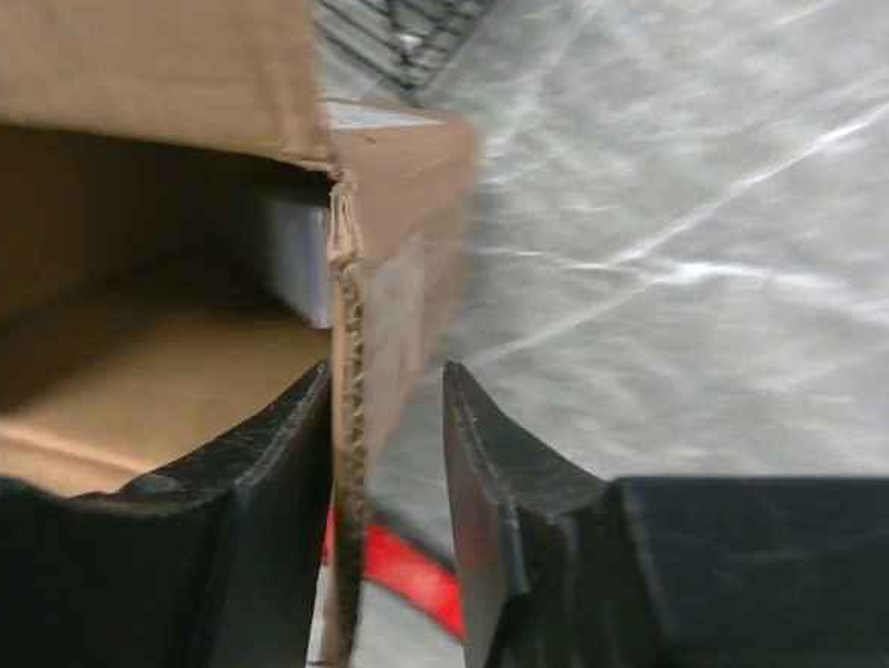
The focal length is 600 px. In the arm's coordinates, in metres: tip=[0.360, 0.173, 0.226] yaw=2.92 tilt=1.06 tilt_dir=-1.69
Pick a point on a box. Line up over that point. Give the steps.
Box: pixel (103, 83)
Where the gripper would land: (470, 397)
Gap right in the picture ≈ -0.052 m
Gap up in the picture ≈ 0.059 m
Picture right, in the arm's axes = (cos(yaw), sin(yaw)) = (cos(2.92), sin(2.92)) = (-0.976, 0.220)
Picture up, in the arm's axes = (-sin(yaw), cos(yaw)) = (-0.220, -0.976)
Move = gap right * picture right + gap up * picture up = -0.052 * (-0.976, 0.220) + 0.059 * (-0.220, -0.976) = (0.038, -0.069) m
Target = tip + move = (0.360, 0.173) + (0.038, -0.069) = (0.398, 0.104) m
Length of the move = sqrt(0.038^2 + (-0.069)^2) = 0.079 m
Lined up already (within 0.02 m)? 0.079 >= 0.02, so no
